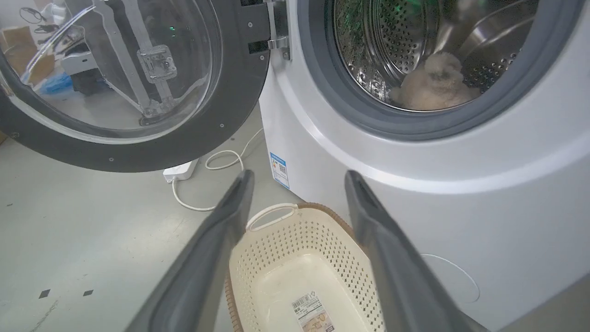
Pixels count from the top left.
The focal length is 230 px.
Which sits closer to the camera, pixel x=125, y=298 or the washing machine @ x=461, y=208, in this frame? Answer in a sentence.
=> Between pixel x=125, y=298 and the washing machine @ x=461, y=208, the one that comes first in depth is the washing machine @ x=461, y=208.
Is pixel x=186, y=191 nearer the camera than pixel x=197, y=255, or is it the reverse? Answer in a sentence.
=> Looking at pixel x=186, y=191 and pixel x=197, y=255, the camera sits closer to pixel x=197, y=255.
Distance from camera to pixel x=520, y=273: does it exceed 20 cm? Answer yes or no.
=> Yes
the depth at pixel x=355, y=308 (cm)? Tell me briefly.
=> Pixel x=355, y=308 has a depth from the camera of 44.8 cm.
